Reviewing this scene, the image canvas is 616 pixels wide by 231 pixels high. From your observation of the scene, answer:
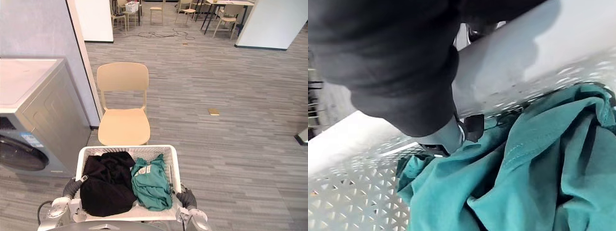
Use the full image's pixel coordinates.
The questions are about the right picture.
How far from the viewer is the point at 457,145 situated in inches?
3.84

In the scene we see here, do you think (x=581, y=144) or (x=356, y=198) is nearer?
(x=581, y=144)

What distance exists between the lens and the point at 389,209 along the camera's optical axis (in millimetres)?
215

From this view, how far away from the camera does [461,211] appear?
4.94 inches

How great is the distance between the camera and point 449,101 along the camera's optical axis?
0.231ft

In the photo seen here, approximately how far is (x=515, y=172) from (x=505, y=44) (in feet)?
0.25

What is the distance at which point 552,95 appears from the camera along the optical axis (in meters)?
0.12

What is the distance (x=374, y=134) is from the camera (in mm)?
96

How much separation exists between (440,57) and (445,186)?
103 millimetres

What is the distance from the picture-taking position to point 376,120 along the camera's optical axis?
91mm

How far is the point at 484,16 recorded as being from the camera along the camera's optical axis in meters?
0.07

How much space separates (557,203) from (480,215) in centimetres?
4.7

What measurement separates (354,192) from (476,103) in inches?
7.22

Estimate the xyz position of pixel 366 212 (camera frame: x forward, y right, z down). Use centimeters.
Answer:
(19.8, -10.6, 10.8)

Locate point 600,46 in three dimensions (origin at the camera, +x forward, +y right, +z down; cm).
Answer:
(6.6, 4.6, -2.3)

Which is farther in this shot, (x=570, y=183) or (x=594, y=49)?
(x=570, y=183)

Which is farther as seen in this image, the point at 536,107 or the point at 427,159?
the point at 427,159

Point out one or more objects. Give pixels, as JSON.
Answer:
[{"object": "teal cloth", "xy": [537, 182]}]
